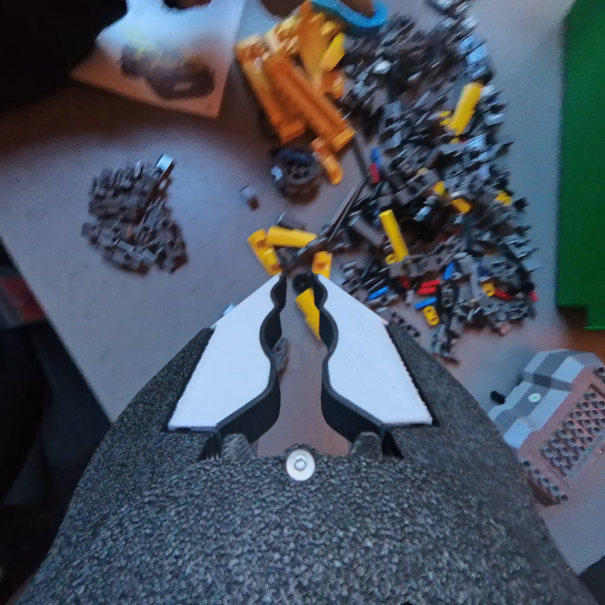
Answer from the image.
Measure how far the spot at <383, 4> and the spot at <599, 244> are from each other.
(A) 252 millimetres
(B) 135 millimetres
(A) 252 millimetres
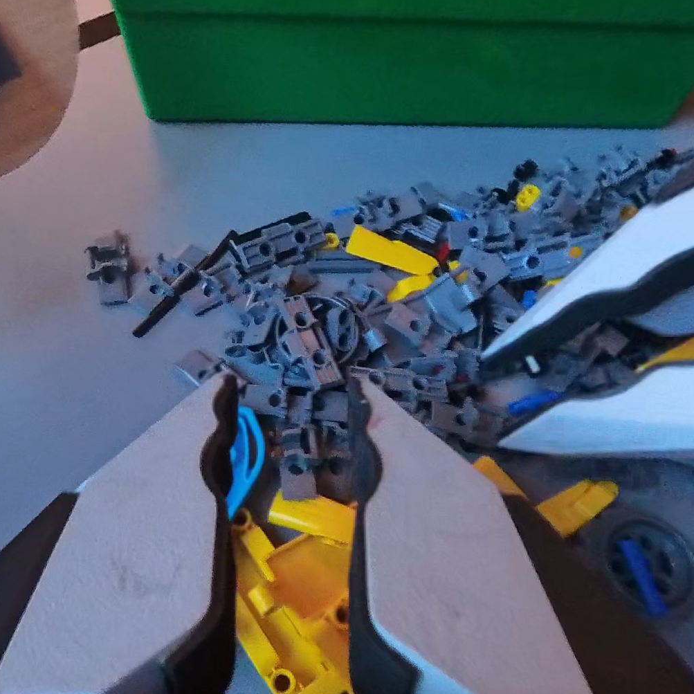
Measure how far the spot at <130, 683> and the spot at <75, 333> are from each other.
(A) 179 millimetres
(B) 354 millimetres
(A) 179 millimetres
